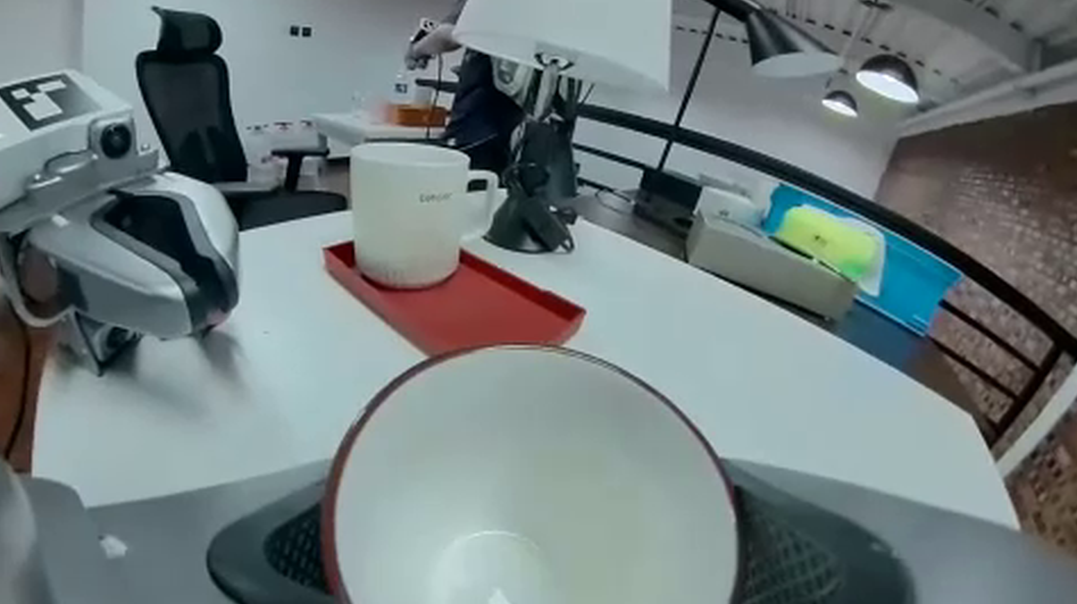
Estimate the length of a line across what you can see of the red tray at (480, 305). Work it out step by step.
True size ~ 17.2 cm
Opposite edges: (353, 294), (582, 316)
Apparent size = sqrt((582 - 353)**2 + (316 - 294)**2) = 230 px
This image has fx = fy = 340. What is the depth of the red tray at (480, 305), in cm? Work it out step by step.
Distance from the camera = focal length * true size / apparent size = 340 * 17.2 / 230 = 25.4 cm
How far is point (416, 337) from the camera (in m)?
0.206
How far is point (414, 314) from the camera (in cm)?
23.3
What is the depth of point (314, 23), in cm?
243.9
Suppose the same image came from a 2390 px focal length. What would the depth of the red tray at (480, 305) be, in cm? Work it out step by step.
Distance from the camera = focal length * true size / apparent size = 2390 * 17.2 / 230 = 178.7 cm
